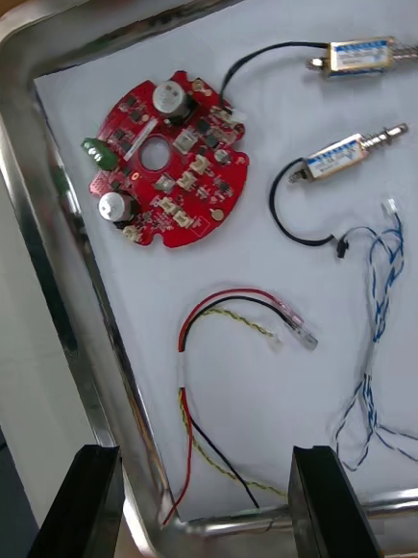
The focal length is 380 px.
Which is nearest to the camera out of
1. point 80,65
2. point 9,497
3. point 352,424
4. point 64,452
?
point 80,65

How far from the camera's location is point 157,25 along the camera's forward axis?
19.7 cm

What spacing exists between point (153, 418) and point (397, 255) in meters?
0.181

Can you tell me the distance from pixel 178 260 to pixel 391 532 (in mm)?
206

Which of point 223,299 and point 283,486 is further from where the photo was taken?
point 283,486

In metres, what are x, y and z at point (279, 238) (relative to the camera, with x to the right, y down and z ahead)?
(0.039, -0.023, 0.214)

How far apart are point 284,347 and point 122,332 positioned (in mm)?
101

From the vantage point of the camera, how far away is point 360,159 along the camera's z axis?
18.9 centimetres

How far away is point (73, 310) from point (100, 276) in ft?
0.097

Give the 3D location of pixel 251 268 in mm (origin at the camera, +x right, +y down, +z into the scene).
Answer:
(24, -6, 220)

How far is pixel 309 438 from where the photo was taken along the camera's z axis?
23.8 cm

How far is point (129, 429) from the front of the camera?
0.780 ft

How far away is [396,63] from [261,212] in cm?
9.9

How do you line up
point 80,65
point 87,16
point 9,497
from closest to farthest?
point 87,16 < point 80,65 < point 9,497

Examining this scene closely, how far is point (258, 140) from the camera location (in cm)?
20.4

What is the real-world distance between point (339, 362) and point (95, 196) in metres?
0.175

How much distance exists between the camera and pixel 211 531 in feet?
0.842

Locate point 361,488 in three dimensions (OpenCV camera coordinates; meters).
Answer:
(0.097, 0.132, 0.240)

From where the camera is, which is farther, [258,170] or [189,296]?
[189,296]

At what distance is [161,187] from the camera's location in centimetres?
20.5

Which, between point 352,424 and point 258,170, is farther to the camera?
point 352,424

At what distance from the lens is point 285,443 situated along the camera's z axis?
0.241m

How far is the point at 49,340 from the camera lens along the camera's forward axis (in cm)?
25.4
